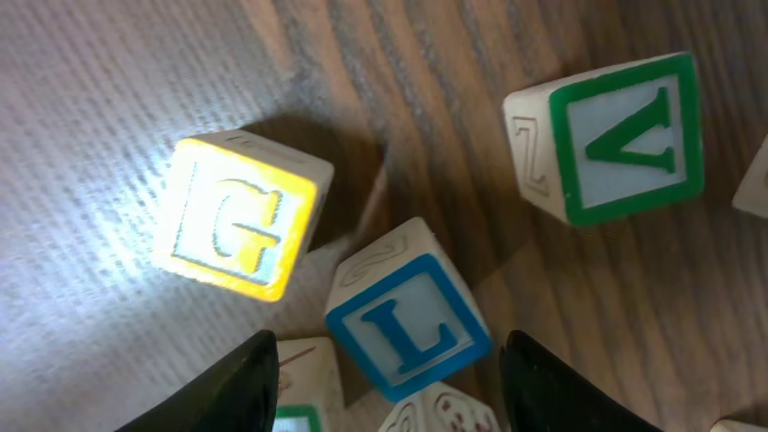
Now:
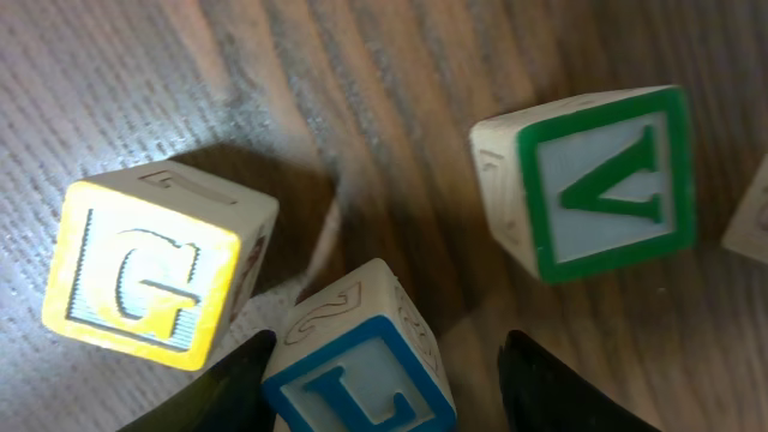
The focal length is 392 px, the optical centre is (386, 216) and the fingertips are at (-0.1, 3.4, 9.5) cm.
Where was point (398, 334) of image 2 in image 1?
[442, 270]
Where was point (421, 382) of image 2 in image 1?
[462, 313]
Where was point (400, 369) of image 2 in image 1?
[443, 301]
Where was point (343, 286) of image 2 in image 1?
[389, 239]
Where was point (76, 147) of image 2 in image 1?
[160, 119]
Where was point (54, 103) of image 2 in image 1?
[144, 82]
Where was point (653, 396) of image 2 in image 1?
[668, 347]
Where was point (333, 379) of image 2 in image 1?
[386, 311]
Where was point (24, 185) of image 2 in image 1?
[117, 153]
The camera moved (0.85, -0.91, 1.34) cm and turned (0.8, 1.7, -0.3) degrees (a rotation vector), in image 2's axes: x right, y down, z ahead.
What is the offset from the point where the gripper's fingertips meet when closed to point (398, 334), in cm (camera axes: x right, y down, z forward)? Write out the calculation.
In image 1: (442, 270)
Lens distortion: small
Corrected for the turn = (442, 270) rotated by (-0.8, -1.7, 0.3) degrees = (430, 276)
Parallax in y = 276 − 334 = -58 px
Pixels from centre = 276 − 216 = 60 px
Depth = (focal length × move down − pixels from centre × move ahead) / parallax = (392 × (-0.91) − 60 × 1.34) / (-58) = (-356.72 − 80.4) / (-58) = -437.12 / (-58) = 7.5 cm
Right of the camera = (x − centre x) × depth / focal length = (398 − 386) × 7.5 / 392 = 0.2 cm
Down from the camera = (y − centre y) × depth / focal length = (334 − 216) × 7.5 / 392 = 2.3 cm
From the fingertips = (right, down, depth) − fingertips = (0.2, 2.3, 7.5) − (-0.1, 3.4, 9.5) = (0.3, -1.1, -2.0) cm
If I closed now, would that point be between the fingertips? no
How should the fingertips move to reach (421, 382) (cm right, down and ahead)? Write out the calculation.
In image 1: (462, 313)
Lens distortion: small
Corrected for the turn = (462, 313) rotated by (-0.8, -1.7, 0.3) degrees = (450, 319)
Parallax in y = 319 − 382 = -63 px
Pixels from centre = 319 − 216 = 103 px
Depth = (focal length × move down − pixels from centre × move ahead) / parallax = (392 × (-0.91) − 103 × 1.34) / (-63) = (-356.72 − 138.02) / (-63) = -494.74 / (-63) = 7.9 cm
Right of the camera = (x − centre x) × depth / focal length = (421 − 386) × 7.9 / 392 = 0.7 cm
Down from the camera = (y − centre y) × depth / focal length = (382 − 216) × 7.9 / 392 = 3.3 cm
From the fingertips = (right, down, depth) − fingertips = (0.7, 3.3, 7.9) − (-0.1, 3.4, 9.5) = (0.8, -0.1, -1.6) cm
If I closed now, would that point be between the fingertips? yes
